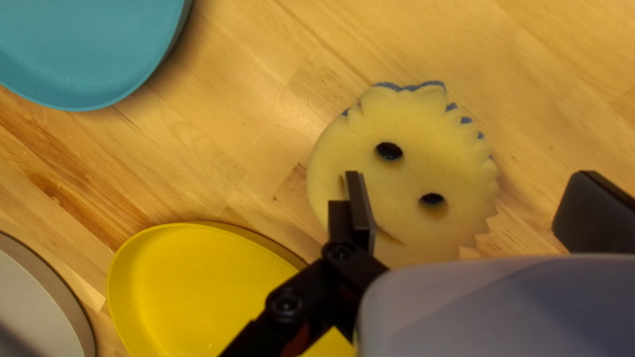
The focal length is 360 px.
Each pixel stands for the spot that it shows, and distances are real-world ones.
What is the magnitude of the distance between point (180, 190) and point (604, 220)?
26.8cm

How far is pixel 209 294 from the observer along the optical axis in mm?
320

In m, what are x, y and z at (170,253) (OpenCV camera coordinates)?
(-0.131, 0.067, 0.315)

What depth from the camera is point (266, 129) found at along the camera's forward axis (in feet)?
0.796

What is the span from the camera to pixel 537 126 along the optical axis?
0.628 feet

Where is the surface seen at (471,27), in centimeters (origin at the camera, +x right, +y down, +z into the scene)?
(8.0, -7.8, 18.4)

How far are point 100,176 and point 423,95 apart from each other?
282 mm

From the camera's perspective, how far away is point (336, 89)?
0.712 ft

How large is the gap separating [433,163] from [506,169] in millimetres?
59

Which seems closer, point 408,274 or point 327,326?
point 408,274

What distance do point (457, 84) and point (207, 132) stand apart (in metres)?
0.170

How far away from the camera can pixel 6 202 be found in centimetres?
36.9

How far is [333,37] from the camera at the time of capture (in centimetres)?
20.6

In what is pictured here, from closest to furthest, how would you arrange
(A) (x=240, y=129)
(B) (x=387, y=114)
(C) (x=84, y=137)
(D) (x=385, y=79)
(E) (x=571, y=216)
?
(E) (x=571, y=216), (B) (x=387, y=114), (D) (x=385, y=79), (A) (x=240, y=129), (C) (x=84, y=137)

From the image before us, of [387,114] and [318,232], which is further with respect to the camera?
[318,232]

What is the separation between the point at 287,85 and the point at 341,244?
147 millimetres

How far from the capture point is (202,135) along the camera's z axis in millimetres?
261

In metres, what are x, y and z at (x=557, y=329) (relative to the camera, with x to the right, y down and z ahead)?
(0.043, 0.027, 0.063)

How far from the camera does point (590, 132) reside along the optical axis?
7.28 inches

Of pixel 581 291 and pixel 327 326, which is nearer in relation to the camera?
pixel 581 291

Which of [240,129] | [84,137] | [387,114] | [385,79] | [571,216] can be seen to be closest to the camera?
[571,216]

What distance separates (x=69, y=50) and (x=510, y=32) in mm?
296

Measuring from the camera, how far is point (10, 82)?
0.271m
